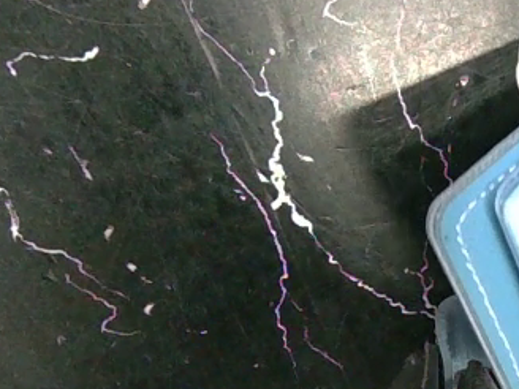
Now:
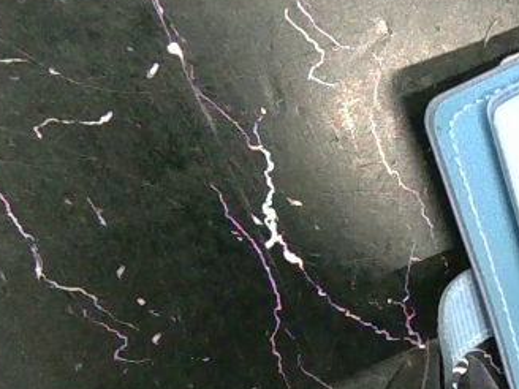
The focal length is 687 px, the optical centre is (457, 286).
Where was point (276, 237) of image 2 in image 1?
[283, 197]
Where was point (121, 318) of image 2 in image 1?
[109, 286]
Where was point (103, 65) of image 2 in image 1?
out of view
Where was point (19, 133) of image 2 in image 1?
out of view
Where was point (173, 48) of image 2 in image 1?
out of view
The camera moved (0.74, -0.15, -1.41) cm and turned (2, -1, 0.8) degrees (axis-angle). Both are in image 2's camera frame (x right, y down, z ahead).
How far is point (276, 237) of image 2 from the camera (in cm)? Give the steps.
Same point in image 1: (283, 197)
Lens distortion: small
Without the rotation = (283, 197) rotated by (-2, 1, -0.8) degrees = (295, 224)
Shift in x = 295 − 276 = 19 px
Pixels from centre = 295 − 457 = -162 px
Depth = (focal length × move right − pixels from centre × move ahead) / shift = (687 × 0.74 − (-162) × (-1.41)) / 19 = (508.38 − 228.42) / 19 = 279.96 / 19 = 14.7 cm
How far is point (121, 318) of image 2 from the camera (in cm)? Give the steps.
Same point in image 1: (109, 286)
Lens distortion: small
Without the rotation = (109, 286) rotated by (-2, 1, -0.8) degrees = (124, 315)
Shift in x = 124 − 121 = 3 px, too small to triangulate
Depth by eye ≈ 13.9 cm
